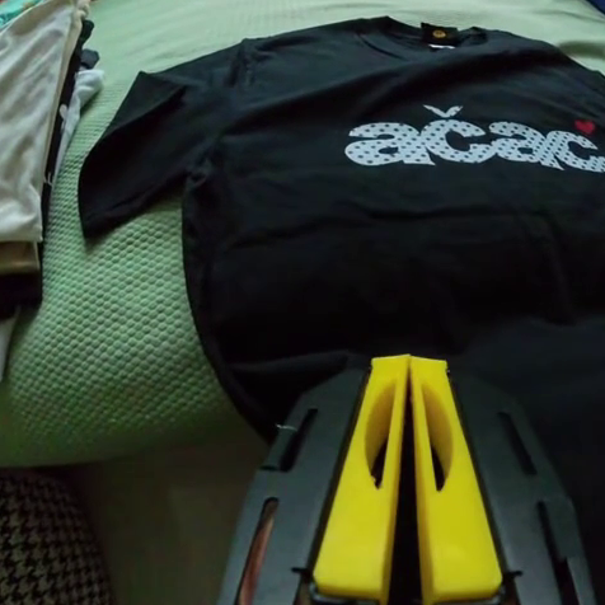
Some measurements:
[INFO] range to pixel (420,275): 22.3 cm.
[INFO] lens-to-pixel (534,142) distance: 28.2 cm.
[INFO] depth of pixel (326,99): 30.5 cm.
